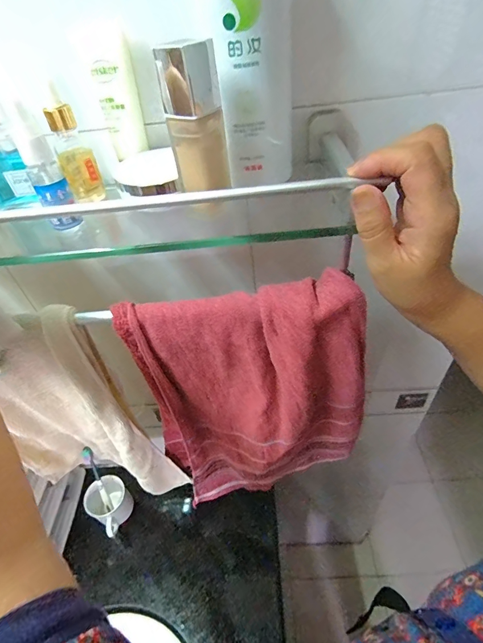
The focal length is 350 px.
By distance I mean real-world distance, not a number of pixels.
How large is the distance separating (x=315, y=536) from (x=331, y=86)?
1413mm

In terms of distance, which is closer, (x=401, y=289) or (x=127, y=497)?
(x=401, y=289)

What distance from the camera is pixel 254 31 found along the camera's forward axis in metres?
0.225

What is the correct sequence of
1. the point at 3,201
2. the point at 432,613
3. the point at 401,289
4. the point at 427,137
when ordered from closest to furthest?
the point at 427,137 → the point at 401,289 → the point at 432,613 → the point at 3,201

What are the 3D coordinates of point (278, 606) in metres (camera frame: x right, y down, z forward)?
(0.063, 0.492, 0.610)

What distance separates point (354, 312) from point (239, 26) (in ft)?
0.721

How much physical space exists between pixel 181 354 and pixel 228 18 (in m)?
0.263

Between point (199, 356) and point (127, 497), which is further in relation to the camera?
point (127, 497)

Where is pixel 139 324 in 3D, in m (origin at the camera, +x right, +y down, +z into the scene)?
(-0.092, 0.002, 0.321)

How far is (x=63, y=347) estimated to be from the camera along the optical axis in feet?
1.082

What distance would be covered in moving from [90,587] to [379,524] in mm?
1065

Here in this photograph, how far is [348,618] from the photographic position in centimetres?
120.9

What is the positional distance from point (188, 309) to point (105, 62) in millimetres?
207

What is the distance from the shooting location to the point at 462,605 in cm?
26.8

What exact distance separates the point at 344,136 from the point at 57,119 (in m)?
0.247

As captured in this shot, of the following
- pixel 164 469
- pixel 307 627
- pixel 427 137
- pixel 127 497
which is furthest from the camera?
pixel 307 627

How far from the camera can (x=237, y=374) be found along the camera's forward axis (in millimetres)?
382

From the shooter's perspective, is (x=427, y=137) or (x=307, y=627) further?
(x=307, y=627)

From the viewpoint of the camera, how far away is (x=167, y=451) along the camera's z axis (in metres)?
0.552

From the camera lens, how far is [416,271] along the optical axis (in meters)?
0.237

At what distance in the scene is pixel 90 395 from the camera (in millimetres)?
377

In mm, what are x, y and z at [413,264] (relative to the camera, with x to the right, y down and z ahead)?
(113, -37, 234)

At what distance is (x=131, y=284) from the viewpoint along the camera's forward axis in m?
0.455
